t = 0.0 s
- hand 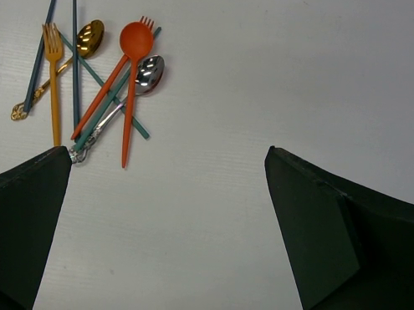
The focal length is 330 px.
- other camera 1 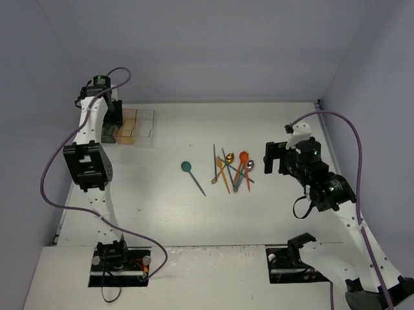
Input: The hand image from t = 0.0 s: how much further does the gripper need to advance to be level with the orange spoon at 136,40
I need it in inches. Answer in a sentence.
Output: The gripper's remaining advance to be level with the orange spoon at 136,40 is 9.7 inches.
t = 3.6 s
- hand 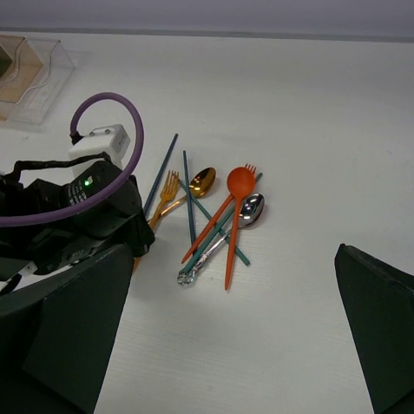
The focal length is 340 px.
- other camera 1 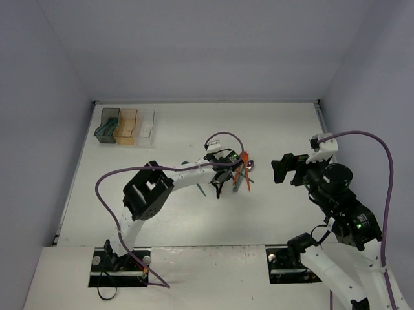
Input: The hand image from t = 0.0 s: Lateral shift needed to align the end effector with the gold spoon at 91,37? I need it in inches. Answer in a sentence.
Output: The horizontal offset in the image from the tool tip to the gold spoon at 91,37 is 3.7 inches to the left.
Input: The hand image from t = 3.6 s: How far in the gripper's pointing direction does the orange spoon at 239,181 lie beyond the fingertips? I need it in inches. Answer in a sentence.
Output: Measured along the approach axis, the fingertips are short of the orange spoon at 239,181 by 10.6 inches.
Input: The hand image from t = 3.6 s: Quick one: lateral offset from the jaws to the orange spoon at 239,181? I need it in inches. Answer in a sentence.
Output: The side offset from the fingertips to the orange spoon at 239,181 works out to 0.4 inches to the right.
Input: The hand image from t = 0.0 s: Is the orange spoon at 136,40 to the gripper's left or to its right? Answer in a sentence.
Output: The orange spoon at 136,40 lies to the gripper's left.
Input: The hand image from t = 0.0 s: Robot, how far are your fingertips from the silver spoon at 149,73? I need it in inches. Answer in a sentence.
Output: From the fingertips, the distance to the silver spoon at 149,73 comes to 9.8 inches.
